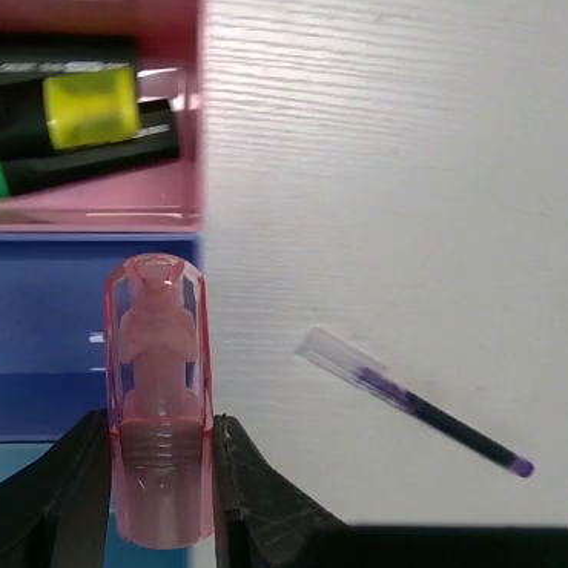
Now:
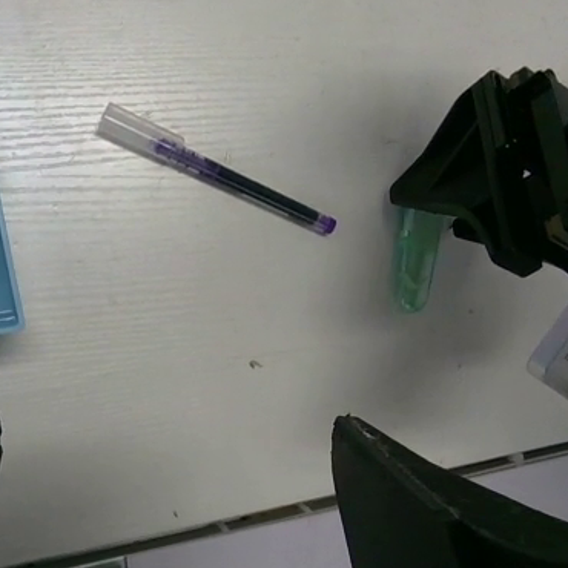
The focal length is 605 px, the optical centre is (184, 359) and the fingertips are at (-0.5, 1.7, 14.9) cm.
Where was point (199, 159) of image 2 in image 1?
[400, 393]
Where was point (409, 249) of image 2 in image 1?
out of view
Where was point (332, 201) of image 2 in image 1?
[534, 447]
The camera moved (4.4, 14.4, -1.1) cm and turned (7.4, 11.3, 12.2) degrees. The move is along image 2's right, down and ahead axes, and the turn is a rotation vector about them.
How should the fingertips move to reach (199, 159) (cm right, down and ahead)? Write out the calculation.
Same point in image 1: (400, 393)
Lens distortion: small
Corrected for the turn = (400, 393) rotated by (-7.4, -11.3, -12.2) degrees = (285, 436)
Disparity in y = 436 - 159 = 277 px
Pixels from centre = 436 - 359 = 77 px
Depth = (focal length · move down - pixels from centre · move ahead) / disparity = (605 · 14.4 - 77 · (-1.1)) / 277 = (8712 - (-84.7)) / 277 = 8796.7 / 277 = 31.8 cm
Right of the camera = (x - centre x) · depth / focal length = (199 - 184) · 31.8 / 605 = 0.8 cm
Down from the camera = (y - centre y) · depth / focal length = (159 - 359) · 31.8 / 605 = -10.5 cm
From the fingertips = (right, down, depth) - fingertips = (0.8, -10.5, 31.8) - (-0.5, 1.7, 14.9) = (1.3, -12.2, 16.9) cm
Between the fingers? no
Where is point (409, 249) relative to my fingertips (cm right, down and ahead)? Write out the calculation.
Same point in image 1: out of view, so can't triangulate
Depth ≈ 35.5 cm
Right of the camera = (x - centre x) · depth / focal length = (409 - 184) · 35.5 / 605 = 13.2 cm
Down from the camera = (y - centre y) · depth / focal length = (249 - 359) · 35.5 / 605 = -6.5 cm
From the fingertips = (right, down, depth) - fingertips = (13.2, -6.5, 35.5) - (-0.5, 1.7, 14.9) = (13.7, -8.2, 20.6) cm
Between the fingers? no
